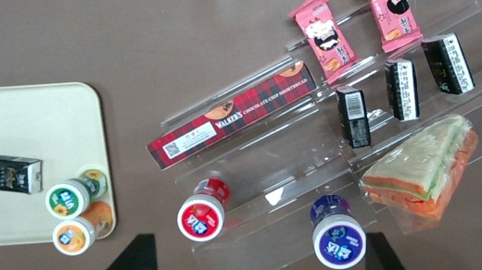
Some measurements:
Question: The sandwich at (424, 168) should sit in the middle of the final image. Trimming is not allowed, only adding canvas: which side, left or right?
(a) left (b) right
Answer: b

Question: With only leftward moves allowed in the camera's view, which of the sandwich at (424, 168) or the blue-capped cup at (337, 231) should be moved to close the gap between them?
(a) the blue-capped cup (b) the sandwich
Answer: b

